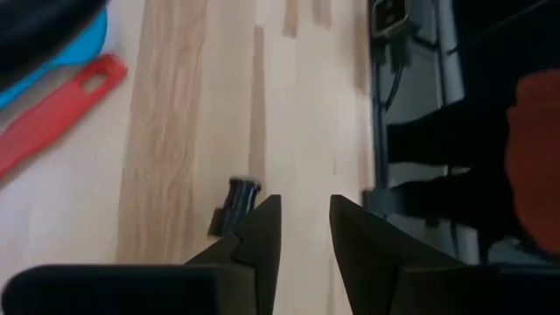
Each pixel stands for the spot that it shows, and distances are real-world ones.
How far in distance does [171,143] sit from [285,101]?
0.345 ft

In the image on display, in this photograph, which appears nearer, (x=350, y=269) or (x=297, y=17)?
(x=350, y=269)

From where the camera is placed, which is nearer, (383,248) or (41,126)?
(383,248)

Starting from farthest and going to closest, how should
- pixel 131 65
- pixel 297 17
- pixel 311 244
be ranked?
pixel 297 17, pixel 311 244, pixel 131 65

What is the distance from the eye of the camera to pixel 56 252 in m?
0.162

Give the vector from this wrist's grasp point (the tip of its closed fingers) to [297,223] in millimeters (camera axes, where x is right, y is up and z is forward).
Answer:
(4, -35, 130)

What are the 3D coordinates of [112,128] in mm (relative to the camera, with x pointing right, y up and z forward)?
(-112, 21, 186)

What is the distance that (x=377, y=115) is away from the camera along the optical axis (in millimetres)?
304

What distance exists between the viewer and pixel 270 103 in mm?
246

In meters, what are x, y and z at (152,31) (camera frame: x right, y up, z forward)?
(-0.096, 0.095, 0.208)

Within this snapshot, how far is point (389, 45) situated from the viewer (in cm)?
32.0

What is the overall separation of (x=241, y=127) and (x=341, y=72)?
0.423 feet

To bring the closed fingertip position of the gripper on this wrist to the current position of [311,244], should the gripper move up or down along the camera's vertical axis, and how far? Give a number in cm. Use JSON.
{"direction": "down", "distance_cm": 5.3}

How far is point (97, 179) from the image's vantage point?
0.583 ft

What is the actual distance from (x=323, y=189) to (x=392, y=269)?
0.199 m

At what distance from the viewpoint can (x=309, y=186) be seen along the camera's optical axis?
0.822 feet

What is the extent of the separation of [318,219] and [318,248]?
0.081ft

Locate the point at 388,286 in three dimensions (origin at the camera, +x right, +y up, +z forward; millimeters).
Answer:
(23, -27, 61)

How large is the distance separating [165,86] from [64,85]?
0.060 metres

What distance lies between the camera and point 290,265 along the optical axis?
0.756 ft

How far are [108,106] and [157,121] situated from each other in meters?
0.031

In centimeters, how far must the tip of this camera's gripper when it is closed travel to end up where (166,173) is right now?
12.6

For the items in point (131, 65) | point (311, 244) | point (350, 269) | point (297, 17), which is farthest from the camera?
point (297, 17)

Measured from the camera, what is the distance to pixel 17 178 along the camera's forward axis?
159 mm

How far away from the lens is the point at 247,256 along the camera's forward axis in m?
0.061

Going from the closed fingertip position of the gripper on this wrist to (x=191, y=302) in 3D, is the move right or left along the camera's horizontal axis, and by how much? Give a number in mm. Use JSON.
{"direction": "left", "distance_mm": 22}

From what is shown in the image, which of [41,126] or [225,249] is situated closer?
[225,249]
